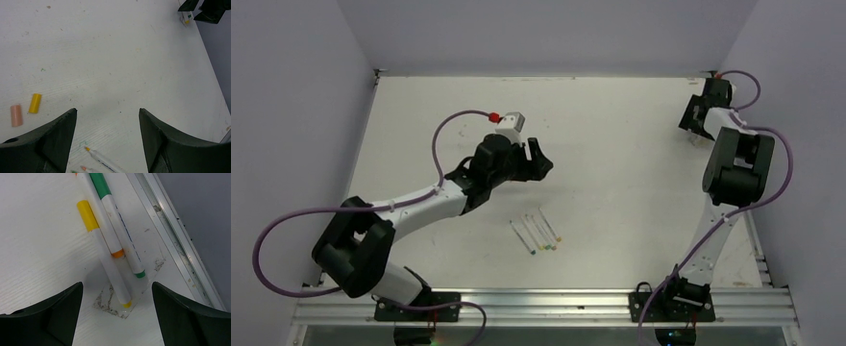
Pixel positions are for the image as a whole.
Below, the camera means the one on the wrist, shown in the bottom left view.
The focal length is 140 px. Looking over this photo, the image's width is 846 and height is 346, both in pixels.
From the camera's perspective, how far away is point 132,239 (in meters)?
0.158

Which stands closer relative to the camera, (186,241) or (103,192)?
(103,192)

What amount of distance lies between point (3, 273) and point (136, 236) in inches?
5.89

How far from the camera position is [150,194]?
0.167 metres

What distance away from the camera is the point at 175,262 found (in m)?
0.173

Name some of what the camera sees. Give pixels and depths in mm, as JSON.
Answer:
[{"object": "yellow cap", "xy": [87, 215], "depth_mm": 143}, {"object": "green cap", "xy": [100, 185], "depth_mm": 139}, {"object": "aluminium rail", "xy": [173, 227], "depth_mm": 173}]

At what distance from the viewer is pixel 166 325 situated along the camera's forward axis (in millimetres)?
104

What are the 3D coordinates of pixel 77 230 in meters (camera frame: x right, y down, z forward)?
(-0.044, -0.034, 0.151)

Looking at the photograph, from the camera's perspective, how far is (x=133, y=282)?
0.538 ft

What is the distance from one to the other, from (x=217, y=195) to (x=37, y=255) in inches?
8.38

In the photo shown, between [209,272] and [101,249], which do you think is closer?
[101,249]

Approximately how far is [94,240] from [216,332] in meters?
0.126

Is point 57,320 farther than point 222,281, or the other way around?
point 222,281

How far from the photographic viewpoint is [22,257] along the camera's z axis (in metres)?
0.150

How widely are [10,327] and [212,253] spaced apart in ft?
0.659

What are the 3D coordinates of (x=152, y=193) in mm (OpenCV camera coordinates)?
(40, -81, 167)

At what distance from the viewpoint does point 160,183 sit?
164mm

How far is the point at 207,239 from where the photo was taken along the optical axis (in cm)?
17.1
